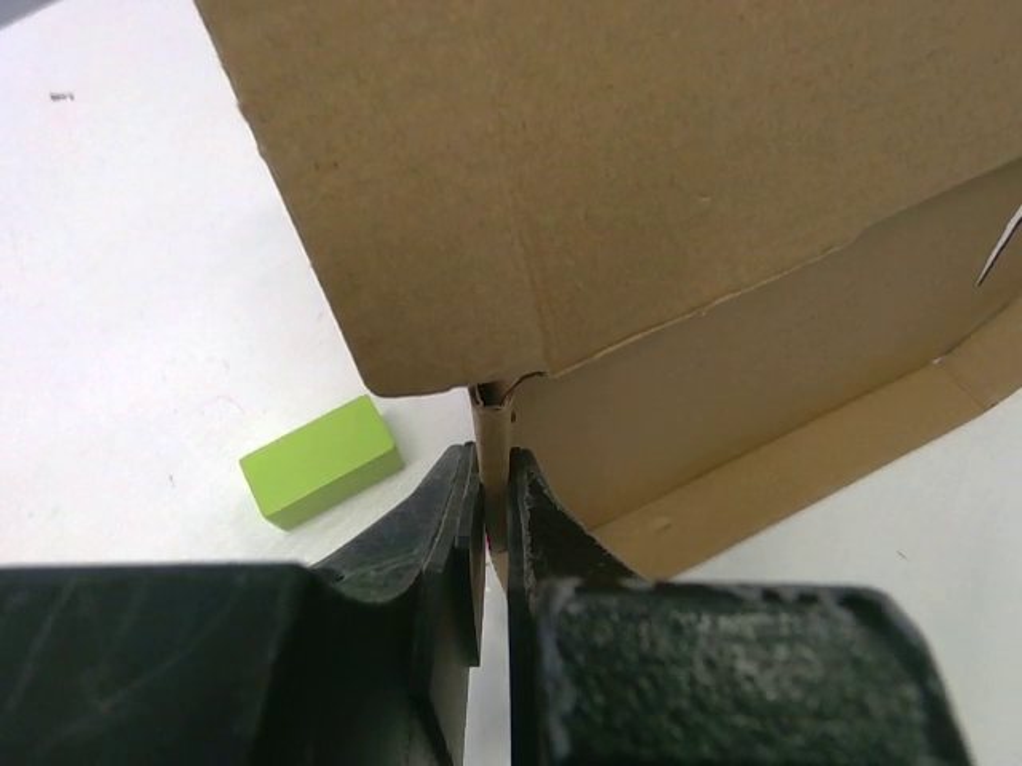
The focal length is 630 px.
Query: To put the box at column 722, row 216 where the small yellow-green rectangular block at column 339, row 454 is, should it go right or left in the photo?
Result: left
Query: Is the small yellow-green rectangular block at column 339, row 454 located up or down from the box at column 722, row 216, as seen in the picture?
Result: down
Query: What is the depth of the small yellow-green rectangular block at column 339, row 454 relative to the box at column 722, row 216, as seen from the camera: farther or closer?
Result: farther
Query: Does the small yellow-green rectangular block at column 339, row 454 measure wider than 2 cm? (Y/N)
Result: Y
